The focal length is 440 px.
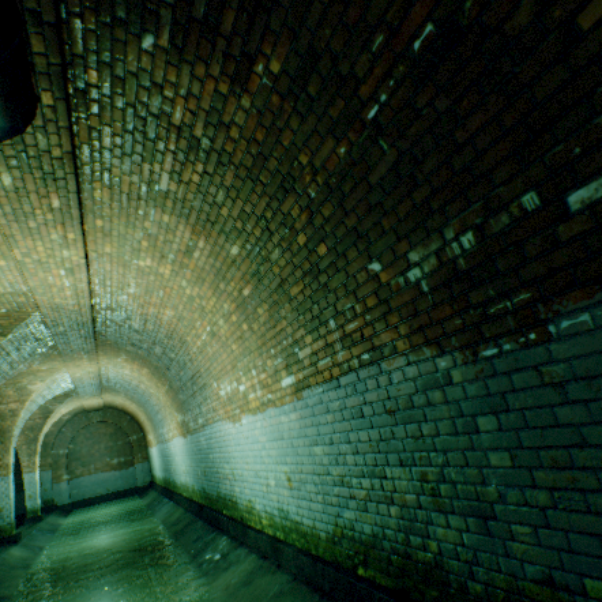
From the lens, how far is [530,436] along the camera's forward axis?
2.16 metres

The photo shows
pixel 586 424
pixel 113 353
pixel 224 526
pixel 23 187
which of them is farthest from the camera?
pixel 113 353

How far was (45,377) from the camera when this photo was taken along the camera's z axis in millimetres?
11651

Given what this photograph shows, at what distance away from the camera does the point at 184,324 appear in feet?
23.3

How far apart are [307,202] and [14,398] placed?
12145mm

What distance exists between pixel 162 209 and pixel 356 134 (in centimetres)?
261

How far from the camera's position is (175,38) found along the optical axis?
2.87 m

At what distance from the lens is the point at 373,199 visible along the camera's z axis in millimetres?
2858

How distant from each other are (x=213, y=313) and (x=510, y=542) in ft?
14.7

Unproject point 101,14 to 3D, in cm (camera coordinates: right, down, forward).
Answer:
(-128, -182, 277)

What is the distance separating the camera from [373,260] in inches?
119

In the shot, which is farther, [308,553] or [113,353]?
[113,353]

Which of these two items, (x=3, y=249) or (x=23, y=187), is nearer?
(x=23, y=187)

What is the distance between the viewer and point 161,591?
6.00 meters

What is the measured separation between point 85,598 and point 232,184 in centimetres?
728

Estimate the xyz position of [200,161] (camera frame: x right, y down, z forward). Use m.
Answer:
(-0.88, -1.21, 3.78)

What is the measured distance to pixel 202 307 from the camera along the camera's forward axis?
612 cm

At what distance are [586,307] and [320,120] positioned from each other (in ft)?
6.06

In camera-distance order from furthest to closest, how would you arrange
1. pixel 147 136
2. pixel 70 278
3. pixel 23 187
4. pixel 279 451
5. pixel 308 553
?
pixel 70 278
pixel 279 451
pixel 308 553
pixel 23 187
pixel 147 136

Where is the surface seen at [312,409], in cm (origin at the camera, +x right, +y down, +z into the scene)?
(10, 105, 420)

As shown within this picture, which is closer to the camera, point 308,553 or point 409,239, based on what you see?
point 409,239

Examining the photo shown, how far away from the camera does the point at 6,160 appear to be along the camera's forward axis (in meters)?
3.63

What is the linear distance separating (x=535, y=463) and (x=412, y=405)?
856 mm
